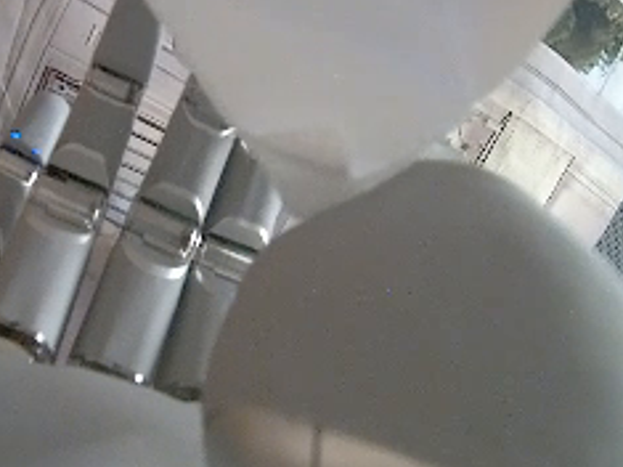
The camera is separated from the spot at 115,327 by 0.108m.
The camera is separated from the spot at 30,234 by 0.107m.
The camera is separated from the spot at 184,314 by 0.117m.
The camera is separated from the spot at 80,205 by 0.116m.
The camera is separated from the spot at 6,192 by 0.112m.
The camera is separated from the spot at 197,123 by 0.128m.
